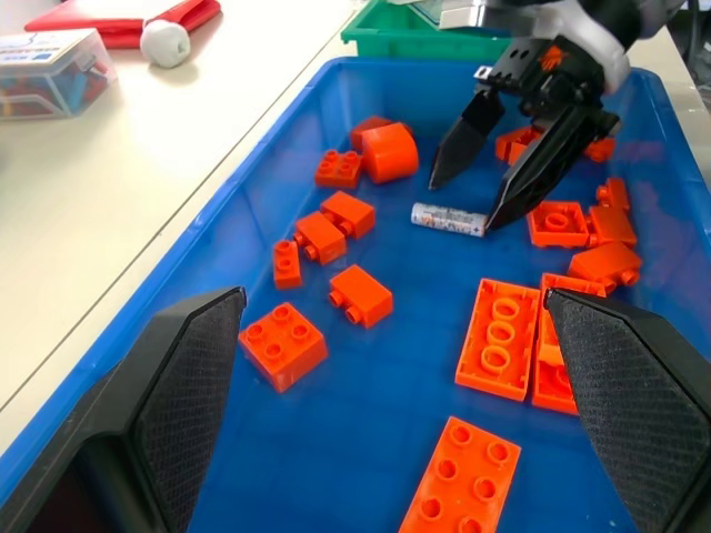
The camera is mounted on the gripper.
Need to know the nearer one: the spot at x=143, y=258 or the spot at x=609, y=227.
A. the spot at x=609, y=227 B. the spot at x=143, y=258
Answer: A
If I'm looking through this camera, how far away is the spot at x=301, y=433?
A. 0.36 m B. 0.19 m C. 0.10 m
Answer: B
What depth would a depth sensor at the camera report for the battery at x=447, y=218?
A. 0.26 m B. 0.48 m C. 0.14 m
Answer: A
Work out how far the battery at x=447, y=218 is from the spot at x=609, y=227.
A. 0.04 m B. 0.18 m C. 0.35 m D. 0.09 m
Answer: D
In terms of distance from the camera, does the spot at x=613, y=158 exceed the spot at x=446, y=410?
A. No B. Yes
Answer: B
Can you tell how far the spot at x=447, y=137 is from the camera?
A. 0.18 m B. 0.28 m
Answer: B
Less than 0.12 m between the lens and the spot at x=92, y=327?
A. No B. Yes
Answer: A
